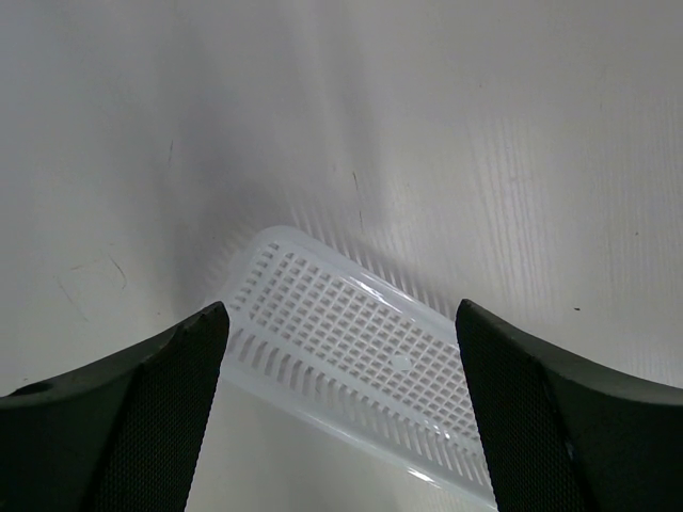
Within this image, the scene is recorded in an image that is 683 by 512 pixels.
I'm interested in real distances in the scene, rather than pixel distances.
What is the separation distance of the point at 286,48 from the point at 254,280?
14.2cm

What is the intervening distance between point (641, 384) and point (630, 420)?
23 millimetres

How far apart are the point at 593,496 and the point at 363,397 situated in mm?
251

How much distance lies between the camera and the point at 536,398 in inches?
3.44

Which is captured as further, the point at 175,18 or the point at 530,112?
the point at 530,112

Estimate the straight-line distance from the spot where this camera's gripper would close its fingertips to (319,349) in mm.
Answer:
156

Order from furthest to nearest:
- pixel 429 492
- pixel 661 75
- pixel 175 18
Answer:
pixel 429 492 > pixel 661 75 > pixel 175 18

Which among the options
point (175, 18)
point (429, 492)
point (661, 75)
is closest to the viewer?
point (175, 18)

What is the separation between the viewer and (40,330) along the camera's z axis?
10.92 inches

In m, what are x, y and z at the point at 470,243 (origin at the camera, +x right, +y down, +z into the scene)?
(0.085, -0.011, 0.282)

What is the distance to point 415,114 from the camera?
25.6 cm

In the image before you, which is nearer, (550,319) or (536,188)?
(536,188)

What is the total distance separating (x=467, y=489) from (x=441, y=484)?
2.3cm

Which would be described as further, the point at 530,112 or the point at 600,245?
the point at 600,245

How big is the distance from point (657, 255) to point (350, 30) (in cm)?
26.1

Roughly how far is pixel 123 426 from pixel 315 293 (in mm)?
207

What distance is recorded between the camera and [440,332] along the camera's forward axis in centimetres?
29.7

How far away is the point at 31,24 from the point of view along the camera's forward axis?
8.94 inches

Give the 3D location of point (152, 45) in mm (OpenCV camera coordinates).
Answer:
(-110, -122, 234)

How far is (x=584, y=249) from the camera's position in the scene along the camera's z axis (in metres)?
0.289

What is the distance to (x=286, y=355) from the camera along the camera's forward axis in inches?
11.49

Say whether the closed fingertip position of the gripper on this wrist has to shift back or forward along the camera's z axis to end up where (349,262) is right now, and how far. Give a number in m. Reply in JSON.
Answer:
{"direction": "forward", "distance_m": 0.129}

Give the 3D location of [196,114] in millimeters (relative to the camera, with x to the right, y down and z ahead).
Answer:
(-88, -86, 247)

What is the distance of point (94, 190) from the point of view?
255 millimetres

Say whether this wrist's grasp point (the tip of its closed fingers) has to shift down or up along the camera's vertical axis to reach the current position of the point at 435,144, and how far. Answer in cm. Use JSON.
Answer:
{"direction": "up", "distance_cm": 9.0}

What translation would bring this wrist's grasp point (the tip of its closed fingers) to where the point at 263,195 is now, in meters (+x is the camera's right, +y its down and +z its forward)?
(-0.050, -0.058, 0.114)

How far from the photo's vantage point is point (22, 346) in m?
0.280
